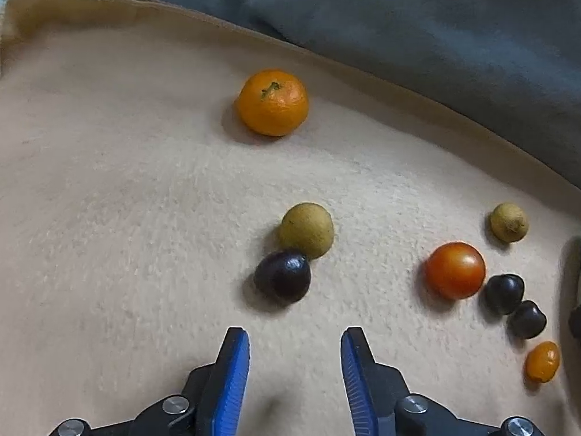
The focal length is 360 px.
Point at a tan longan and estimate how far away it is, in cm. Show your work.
Pixel: (305, 230)
Endpoints: (281, 220), (334, 239)
Apparent size = sqrt((334 - 281)^2 + (239 - 220)^2) = 56 px
Physical size ≈ 2.3 cm
Distance = focal length * physical size / apparent size = 360 * 2.3 / 56 = 14.8 cm
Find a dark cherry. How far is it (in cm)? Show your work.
Pixel: (281, 278)
Endpoints: (262, 295), (306, 259)
Apparent size = sqrt((306 - 262)^2 + (295 - 259)^2) = 57 px
Physical size ≈ 2.3 cm
Distance = focal length * physical size / apparent size = 360 * 2.3 / 57 = 14.5 cm
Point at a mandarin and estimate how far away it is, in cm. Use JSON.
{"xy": [272, 102], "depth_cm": 15.9}
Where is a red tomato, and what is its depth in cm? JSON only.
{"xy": [455, 269], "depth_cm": 16.3}
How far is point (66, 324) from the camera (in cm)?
11.6
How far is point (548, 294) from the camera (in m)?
0.213
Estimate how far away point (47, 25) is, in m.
0.140
